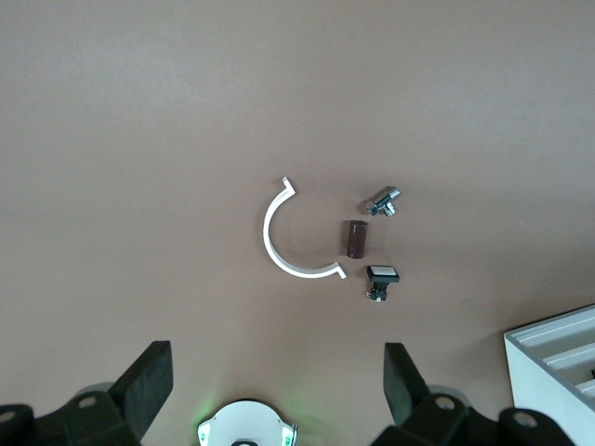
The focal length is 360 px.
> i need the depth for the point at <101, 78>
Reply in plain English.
The depth is 529 millimetres.
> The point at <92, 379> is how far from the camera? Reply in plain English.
Roughly 668 millimetres from the viewpoint.
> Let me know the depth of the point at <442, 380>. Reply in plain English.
I'd say 727 millimetres.
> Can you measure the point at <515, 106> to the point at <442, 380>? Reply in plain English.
I get 533 millimetres.
